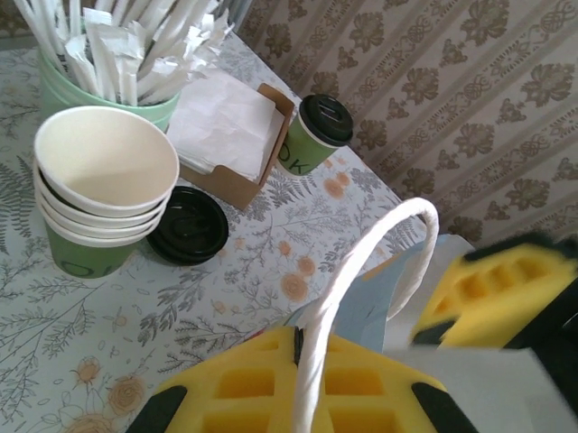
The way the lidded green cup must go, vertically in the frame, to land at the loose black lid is down.
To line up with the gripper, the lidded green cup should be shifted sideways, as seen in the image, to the left.
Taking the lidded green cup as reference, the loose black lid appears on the left side in the photo.
